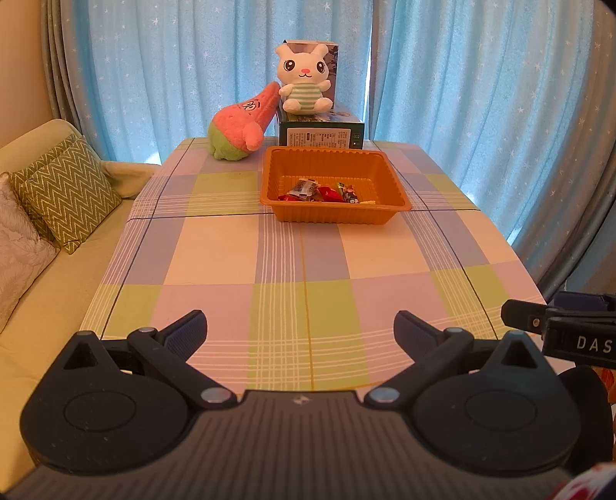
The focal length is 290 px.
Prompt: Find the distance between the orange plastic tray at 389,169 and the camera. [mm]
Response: 577

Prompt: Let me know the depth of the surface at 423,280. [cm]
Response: 44.2

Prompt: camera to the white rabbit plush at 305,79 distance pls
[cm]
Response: 58.2

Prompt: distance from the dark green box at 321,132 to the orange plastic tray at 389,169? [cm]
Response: 18.2

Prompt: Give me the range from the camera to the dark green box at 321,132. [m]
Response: 0.637

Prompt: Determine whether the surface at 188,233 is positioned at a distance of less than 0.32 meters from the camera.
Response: no

